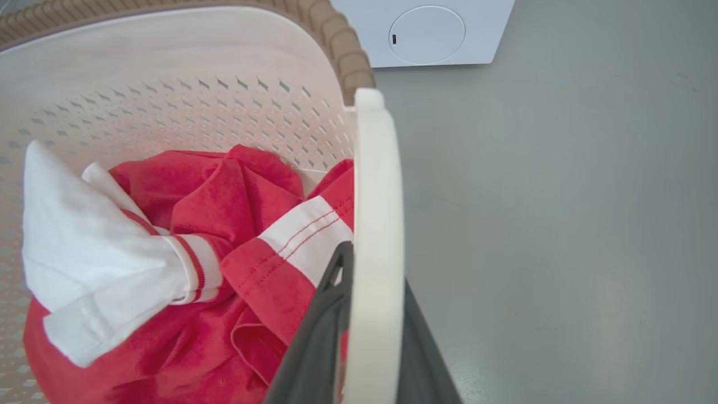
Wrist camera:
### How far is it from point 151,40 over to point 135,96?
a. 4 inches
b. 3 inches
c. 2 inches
c.

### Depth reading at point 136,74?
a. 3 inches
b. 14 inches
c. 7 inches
c.

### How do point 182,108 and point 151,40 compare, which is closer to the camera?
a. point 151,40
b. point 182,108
a.

